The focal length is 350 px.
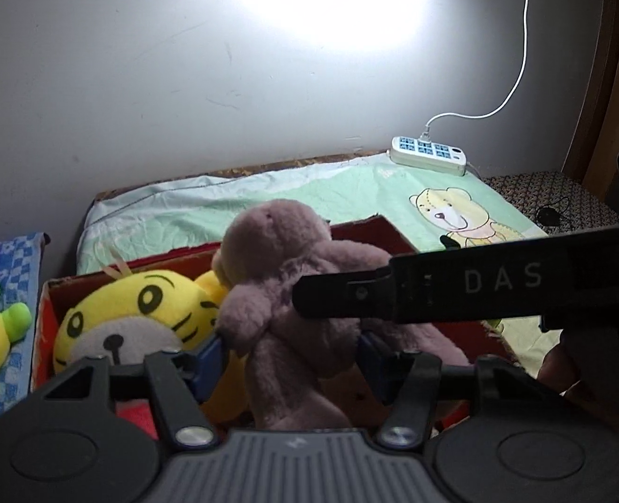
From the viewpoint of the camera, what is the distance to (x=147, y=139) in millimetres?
557

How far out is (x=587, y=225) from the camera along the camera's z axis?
87.6cm

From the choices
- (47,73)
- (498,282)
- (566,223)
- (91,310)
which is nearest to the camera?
(498,282)

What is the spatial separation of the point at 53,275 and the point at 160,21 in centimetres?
54.8

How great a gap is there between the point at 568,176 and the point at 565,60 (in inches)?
22.05

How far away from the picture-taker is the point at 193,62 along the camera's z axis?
51.4 centimetres

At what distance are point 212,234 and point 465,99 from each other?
0.757 metres

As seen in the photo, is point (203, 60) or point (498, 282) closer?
point (498, 282)

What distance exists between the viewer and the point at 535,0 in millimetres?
681

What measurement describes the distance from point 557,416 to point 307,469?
0.054 meters

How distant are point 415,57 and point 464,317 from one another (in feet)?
2.542

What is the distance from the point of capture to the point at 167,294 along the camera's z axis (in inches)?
7.92

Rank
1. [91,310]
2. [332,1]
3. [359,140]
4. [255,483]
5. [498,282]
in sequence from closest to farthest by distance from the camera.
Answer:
[255,483] < [498,282] < [91,310] < [332,1] < [359,140]

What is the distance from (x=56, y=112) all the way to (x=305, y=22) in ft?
1.558

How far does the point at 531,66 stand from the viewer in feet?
2.743

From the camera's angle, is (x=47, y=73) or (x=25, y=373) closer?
(x=25, y=373)

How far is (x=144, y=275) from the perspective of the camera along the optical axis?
8.25 inches

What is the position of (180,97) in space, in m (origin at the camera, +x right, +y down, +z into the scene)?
(-0.224, -0.271, 0.542)

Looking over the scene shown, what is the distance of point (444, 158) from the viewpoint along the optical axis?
69.7 cm

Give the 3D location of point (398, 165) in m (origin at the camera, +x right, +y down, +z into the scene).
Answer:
(0.189, -0.182, 0.716)

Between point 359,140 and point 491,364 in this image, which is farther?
point 359,140

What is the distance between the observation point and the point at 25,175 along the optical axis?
47.4 cm

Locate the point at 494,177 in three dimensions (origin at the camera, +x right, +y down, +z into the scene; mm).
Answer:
(619, -244, 1037)
